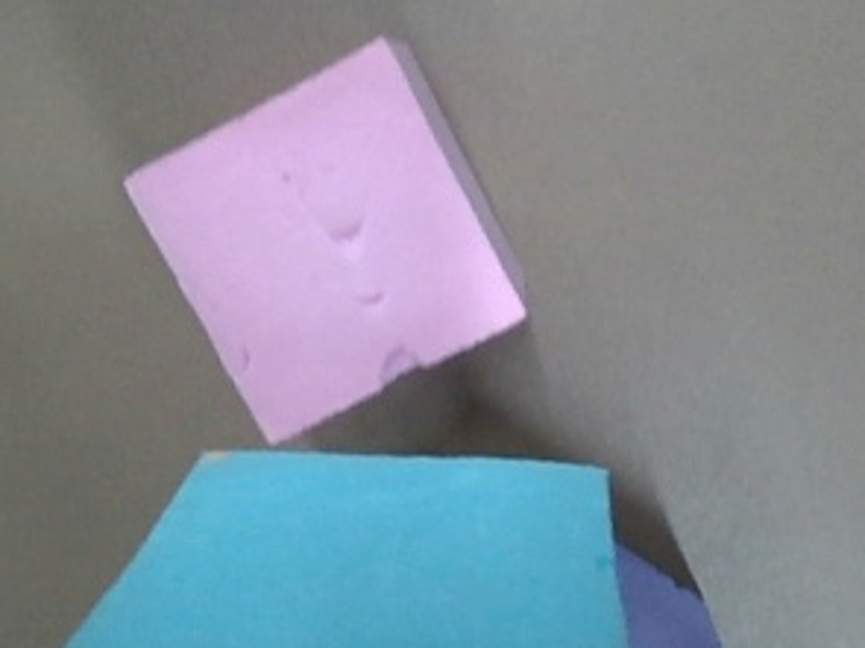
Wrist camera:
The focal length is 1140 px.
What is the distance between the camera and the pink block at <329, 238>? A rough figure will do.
The camera is 23 cm from the pink block at <329, 238>.
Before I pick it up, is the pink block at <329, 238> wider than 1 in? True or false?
true
